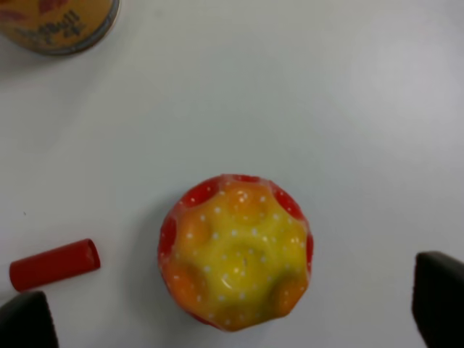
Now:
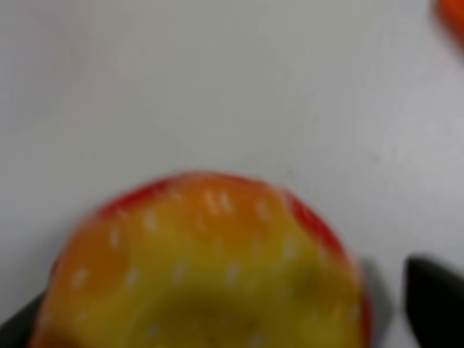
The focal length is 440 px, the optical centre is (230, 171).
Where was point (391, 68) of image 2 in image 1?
out of view
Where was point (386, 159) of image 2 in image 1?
out of view
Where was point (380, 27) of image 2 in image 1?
out of view
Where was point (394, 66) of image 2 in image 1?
out of view
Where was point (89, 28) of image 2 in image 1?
out of view
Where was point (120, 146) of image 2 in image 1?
out of view
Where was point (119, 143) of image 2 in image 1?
out of view
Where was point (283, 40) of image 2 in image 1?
out of view
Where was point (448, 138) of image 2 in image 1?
out of view
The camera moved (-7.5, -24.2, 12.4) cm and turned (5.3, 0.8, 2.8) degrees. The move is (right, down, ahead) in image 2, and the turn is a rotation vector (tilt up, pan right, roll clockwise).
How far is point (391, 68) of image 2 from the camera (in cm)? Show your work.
In image 1: out of view, so can't triangulate
Estimated depth: about 14.1 cm
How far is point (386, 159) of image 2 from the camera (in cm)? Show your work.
In image 1: out of view, so can't triangulate
Estimated depth: about 13.6 cm
